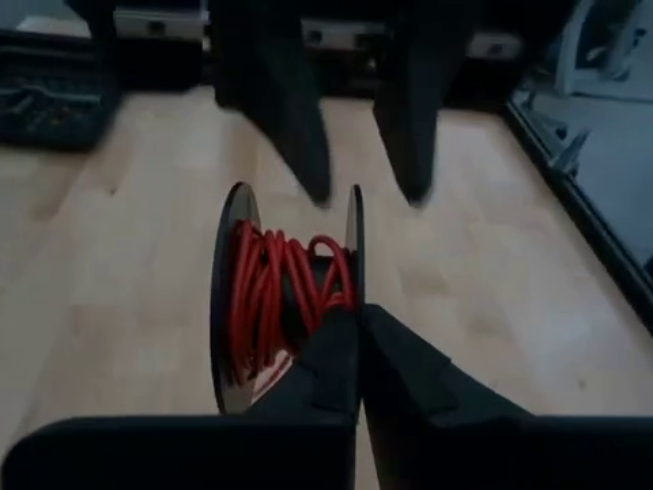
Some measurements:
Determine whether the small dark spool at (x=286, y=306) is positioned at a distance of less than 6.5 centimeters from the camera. no
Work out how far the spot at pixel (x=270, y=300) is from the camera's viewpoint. 11.7 centimeters
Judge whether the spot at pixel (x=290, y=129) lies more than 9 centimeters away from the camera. yes
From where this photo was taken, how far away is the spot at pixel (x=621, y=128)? 262.9 centimeters
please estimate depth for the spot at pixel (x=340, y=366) 7.2 centimeters
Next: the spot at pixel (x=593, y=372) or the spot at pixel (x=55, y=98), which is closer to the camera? the spot at pixel (x=593, y=372)
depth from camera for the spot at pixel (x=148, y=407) 27.3 centimeters
